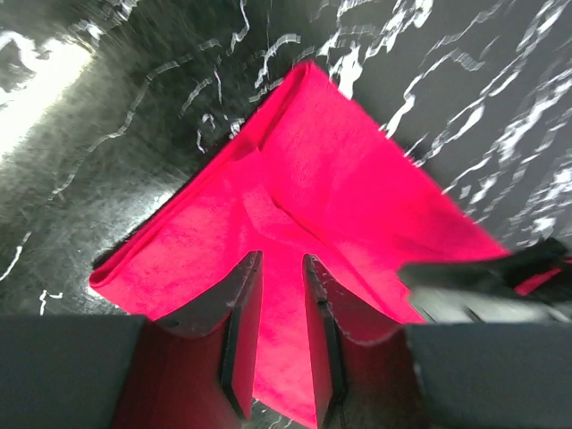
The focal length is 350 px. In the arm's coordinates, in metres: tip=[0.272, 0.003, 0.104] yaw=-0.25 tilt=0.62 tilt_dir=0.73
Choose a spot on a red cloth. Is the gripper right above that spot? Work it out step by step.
Red cloth: at (308, 180)
Where the gripper would land: (231, 199)
Offset right in the picture ≈ 0.055 m
Offset up in the picture ≈ 0.009 m
Picture right, in the arm's axes = (cos(yaw), sin(yaw)) = (cos(-0.25), sin(-0.25)) = (0.969, -0.247)
Picture up, in the arm's axes = (-sin(yaw), cos(yaw)) = (0.247, 0.969)
Move = offset right · picture right + offset up · picture up = 0.055 · (0.969, -0.247) + 0.009 · (0.247, 0.969) = (0.056, -0.005) m
Target = tip + move = (0.272, 0.003) + (0.056, -0.005) = (0.328, -0.002) m
Length of the move = √(0.056² + (-0.005)²) = 0.056 m
Lined up (within 0.02 m)? 0.056 ≥ 0.02, so no
